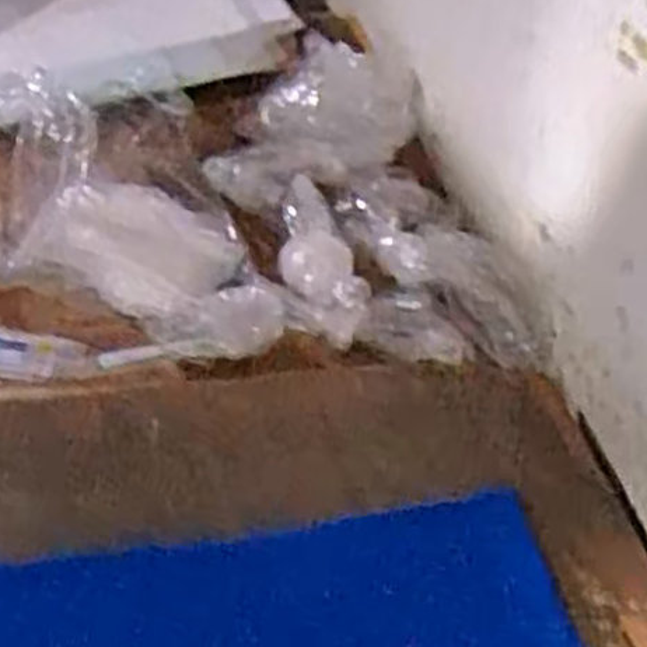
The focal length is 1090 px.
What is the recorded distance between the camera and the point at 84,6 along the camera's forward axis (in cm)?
93.9

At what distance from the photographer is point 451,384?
0.78m

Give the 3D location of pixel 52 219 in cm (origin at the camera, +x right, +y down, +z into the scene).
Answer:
(-21.3, -8.2, 83.7)

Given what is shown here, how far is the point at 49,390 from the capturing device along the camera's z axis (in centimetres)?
75.0

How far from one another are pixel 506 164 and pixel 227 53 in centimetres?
26.9

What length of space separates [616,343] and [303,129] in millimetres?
324

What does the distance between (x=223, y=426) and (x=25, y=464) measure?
0.424ft

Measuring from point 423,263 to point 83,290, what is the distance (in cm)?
25.5

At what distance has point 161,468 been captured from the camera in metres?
0.68

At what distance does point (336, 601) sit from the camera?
637 mm

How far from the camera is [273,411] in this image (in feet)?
2.40

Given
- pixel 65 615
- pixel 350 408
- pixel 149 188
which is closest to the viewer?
pixel 65 615

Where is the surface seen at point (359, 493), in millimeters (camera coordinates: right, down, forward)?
(22, 107, 695)

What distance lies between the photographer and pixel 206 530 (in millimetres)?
656

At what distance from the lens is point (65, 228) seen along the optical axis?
32.92 inches

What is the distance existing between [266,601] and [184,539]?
0.06 m

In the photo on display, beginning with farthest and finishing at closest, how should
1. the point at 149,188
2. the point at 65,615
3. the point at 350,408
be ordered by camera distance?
the point at 149,188 → the point at 350,408 → the point at 65,615

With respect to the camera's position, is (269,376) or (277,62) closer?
(269,376)

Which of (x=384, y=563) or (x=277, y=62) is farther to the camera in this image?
(x=277, y=62)

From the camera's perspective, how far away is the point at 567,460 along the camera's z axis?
2.426 ft

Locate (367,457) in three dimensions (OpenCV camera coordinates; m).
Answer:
(0.028, 0.087, 0.716)

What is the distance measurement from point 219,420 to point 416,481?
0.13m

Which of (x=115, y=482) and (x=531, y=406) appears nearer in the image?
(x=115, y=482)
